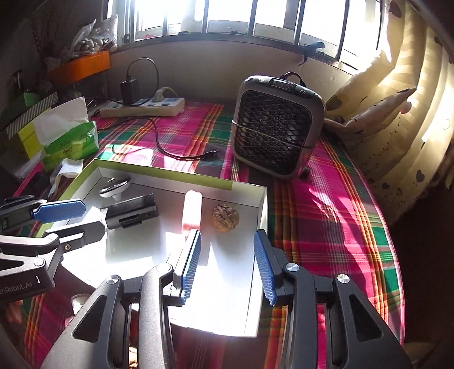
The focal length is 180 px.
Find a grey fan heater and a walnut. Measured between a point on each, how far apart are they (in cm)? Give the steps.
Grey fan heater: at (276, 125), depth ≈ 19.7 cm
Walnut: at (225, 217), depth ≈ 16.9 cm
Difference in the image plane ≈ 12.3 cm
Depth difference = 19.7 - 16.9 = 2.8 cm
Distance = √(difference in the image plane² + depth difference²) = √(12.3² + 2.8²) = 12.6 cm
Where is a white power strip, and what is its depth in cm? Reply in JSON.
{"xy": [143, 108], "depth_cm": 36.6}
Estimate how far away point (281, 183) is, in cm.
24.5
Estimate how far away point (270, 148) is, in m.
0.220
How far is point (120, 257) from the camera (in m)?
0.147
